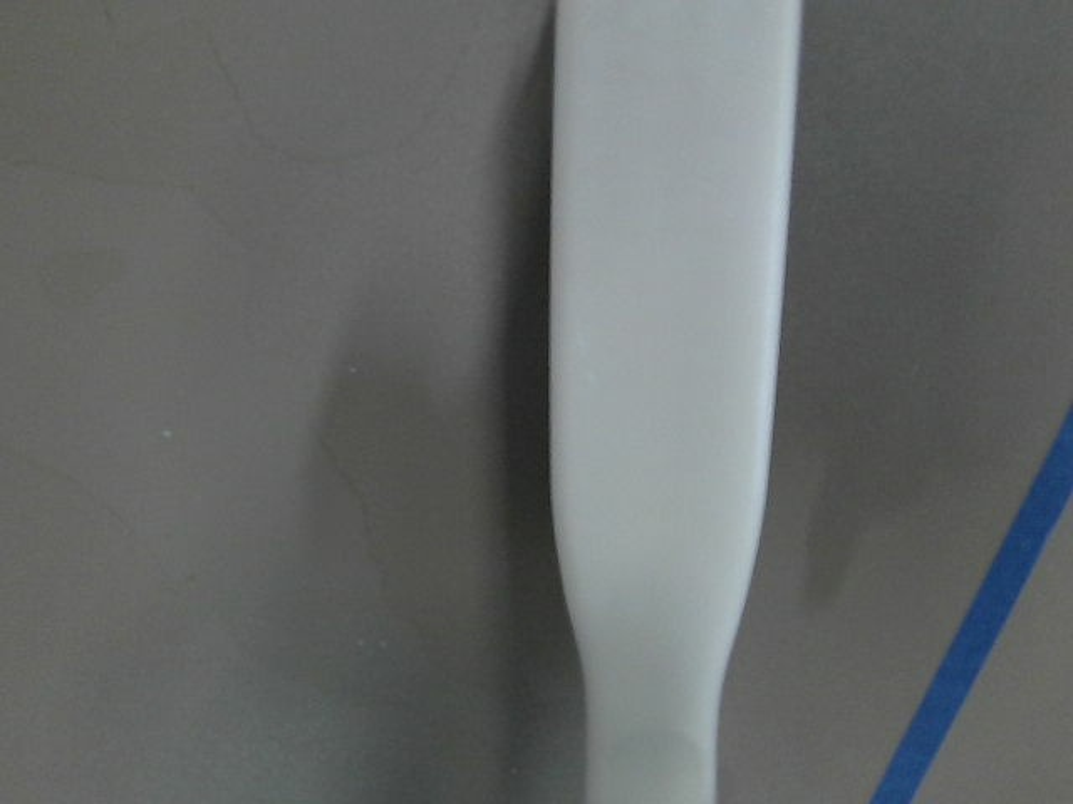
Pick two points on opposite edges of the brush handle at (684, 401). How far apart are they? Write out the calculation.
Physical size: about 3.9 cm
Opposite edges: (551, 398), (771, 403)
Apparent size = sqrt((771 - 551)^2 + (403 - 398)^2) = 220 px
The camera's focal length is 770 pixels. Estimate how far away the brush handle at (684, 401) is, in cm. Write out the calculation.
Distance = focal length * physical size / apparent size = 770 * 3.9 / 220 = 13.7 cm
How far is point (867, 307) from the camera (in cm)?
18.1
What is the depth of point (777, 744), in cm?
20.0
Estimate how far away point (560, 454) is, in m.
0.140
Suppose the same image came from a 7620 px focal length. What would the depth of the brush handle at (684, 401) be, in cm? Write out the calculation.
Distance = focal length * physical size / apparent size = 7620 * 3.9 / 220 = 135.1 cm
